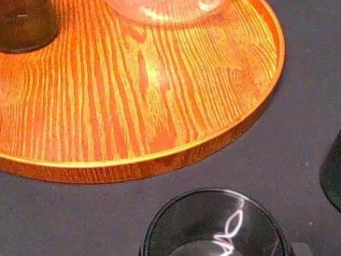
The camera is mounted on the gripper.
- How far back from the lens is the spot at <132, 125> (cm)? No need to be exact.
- 28cm.
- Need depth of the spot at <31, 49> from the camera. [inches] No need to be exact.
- 14in.
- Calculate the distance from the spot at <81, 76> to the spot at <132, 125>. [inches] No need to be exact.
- 3in.
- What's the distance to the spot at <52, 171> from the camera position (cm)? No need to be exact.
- 24cm.
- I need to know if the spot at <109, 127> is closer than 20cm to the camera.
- Nope.
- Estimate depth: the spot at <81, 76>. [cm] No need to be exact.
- 32cm.
